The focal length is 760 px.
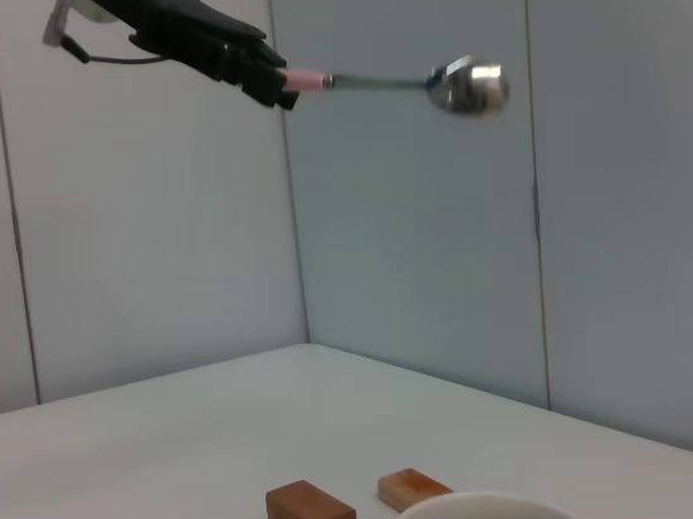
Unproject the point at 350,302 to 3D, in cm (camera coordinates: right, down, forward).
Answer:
(0.5, 5.2, 91.6)

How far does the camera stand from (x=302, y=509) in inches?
18.07

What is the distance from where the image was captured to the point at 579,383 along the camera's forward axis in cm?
66.0

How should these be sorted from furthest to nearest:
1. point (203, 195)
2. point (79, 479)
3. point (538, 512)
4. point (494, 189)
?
point (203, 195)
point (494, 189)
point (79, 479)
point (538, 512)

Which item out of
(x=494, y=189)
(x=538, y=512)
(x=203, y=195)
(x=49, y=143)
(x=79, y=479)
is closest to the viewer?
(x=538, y=512)

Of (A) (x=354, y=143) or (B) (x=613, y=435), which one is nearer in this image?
(B) (x=613, y=435)

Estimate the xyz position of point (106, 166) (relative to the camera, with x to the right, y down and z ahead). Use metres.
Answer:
(-0.268, -0.104, 0.852)

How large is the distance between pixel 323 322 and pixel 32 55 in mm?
453

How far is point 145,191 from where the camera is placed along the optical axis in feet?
2.881

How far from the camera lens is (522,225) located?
68.1cm

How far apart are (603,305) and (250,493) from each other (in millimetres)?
317

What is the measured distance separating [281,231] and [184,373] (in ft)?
0.710

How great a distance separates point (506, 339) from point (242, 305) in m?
0.368

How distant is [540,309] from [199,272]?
42.6 centimetres

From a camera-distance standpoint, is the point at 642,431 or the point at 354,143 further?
the point at 354,143

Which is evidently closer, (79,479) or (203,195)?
(79,479)

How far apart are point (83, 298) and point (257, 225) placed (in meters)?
0.228

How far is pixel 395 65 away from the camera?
78.2 cm

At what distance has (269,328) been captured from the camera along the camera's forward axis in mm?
979

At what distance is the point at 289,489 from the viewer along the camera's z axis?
1.608 feet

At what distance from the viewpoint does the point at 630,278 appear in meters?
0.601

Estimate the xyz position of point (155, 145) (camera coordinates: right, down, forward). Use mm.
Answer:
(-221, -132, 881)

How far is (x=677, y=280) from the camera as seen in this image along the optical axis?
56.8cm
